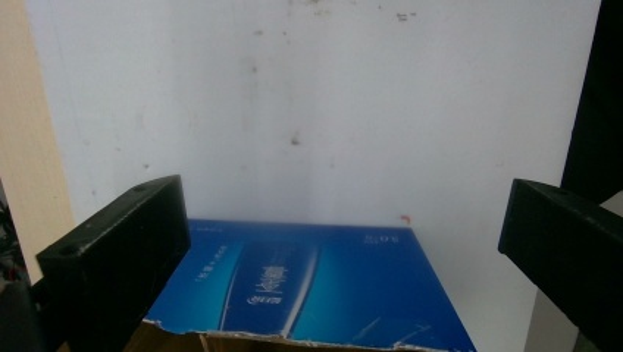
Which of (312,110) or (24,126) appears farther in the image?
(24,126)

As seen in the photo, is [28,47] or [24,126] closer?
[28,47]

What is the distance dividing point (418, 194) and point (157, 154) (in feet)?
0.857

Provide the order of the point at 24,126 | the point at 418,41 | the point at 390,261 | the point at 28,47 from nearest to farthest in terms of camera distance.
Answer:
the point at 390,261, the point at 418,41, the point at 28,47, the point at 24,126

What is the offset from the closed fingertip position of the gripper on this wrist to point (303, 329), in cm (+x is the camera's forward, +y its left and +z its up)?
(7.0, 1.5, -8.2)

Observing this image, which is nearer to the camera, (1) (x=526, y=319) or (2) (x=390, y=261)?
(2) (x=390, y=261)

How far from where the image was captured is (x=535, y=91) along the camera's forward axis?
0.921 feet

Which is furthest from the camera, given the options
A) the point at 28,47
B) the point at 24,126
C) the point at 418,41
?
the point at 24,126

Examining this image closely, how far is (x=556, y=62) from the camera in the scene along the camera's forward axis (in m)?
0.274

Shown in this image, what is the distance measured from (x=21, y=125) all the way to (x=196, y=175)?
7.45 inches

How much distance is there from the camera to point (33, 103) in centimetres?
31.6

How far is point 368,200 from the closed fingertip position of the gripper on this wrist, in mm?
210

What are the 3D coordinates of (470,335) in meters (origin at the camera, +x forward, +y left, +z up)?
(0.351, -0.179, -0.178)

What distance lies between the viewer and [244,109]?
300 millimetres

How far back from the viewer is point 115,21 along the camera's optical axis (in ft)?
0.941

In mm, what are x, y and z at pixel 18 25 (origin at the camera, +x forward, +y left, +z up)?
(295, 272, 140)

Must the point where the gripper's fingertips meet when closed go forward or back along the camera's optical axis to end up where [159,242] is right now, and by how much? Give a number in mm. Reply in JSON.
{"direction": "back", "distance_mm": 30}

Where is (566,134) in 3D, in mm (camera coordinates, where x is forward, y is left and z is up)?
(289, -235, 38)

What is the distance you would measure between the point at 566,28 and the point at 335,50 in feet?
0.638

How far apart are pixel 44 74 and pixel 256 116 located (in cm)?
20.9

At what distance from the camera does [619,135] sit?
0.374m

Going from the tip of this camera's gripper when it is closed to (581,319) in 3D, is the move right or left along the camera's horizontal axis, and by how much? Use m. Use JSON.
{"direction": "right", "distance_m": 0.049}

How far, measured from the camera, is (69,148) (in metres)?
0.322

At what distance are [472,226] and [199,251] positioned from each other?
0.261 m

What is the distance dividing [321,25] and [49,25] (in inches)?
9.90

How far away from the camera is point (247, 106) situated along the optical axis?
0.299 m

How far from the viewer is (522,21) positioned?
26.7cm
